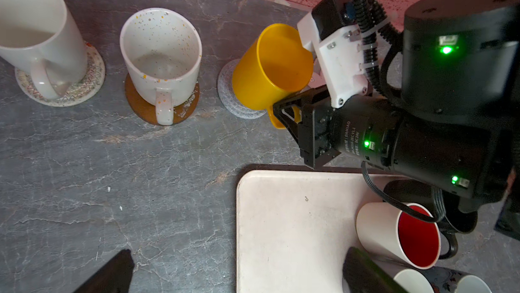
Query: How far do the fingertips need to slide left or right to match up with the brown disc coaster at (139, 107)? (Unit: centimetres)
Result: left 14.4 centimetres
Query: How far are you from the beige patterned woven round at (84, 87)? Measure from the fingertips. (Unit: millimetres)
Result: 327 millimetres
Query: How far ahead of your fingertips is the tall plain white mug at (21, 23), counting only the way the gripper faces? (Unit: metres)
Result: 0.219 metres
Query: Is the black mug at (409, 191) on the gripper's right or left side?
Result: right
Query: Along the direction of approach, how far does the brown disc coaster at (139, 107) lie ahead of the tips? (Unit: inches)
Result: 9.4 inches
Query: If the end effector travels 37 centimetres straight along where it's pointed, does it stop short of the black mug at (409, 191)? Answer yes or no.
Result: no
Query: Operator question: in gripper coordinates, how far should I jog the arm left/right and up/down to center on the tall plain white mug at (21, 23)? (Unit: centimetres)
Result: left 25.4 centimetres, up 8.6 centimetres
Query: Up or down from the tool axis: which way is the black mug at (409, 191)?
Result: down
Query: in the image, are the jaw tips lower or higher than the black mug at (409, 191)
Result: lower
